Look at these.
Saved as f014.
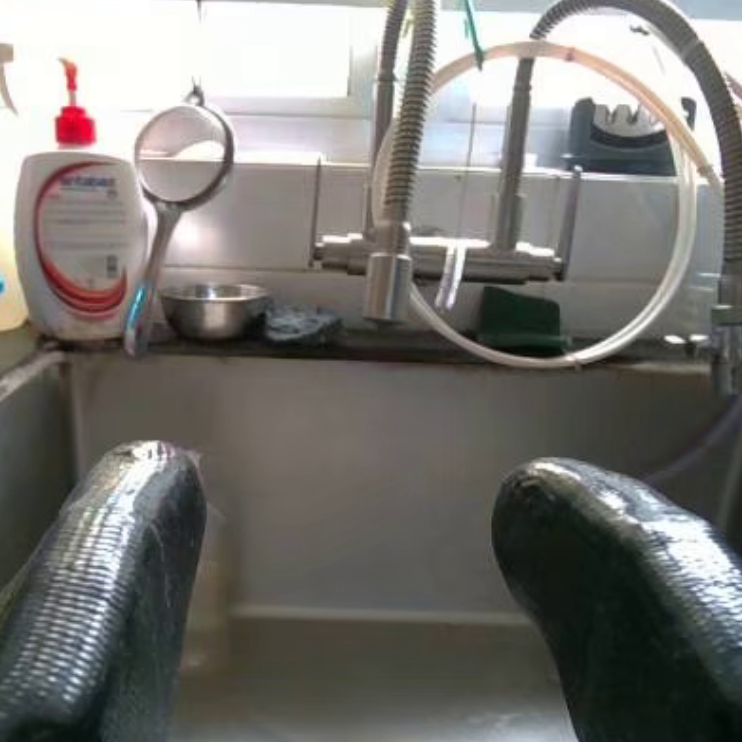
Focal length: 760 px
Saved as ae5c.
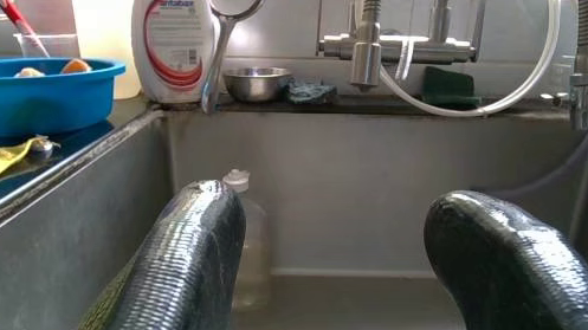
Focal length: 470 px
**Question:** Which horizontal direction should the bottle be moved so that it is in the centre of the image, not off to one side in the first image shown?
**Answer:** right

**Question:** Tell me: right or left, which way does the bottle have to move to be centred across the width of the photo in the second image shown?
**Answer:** right

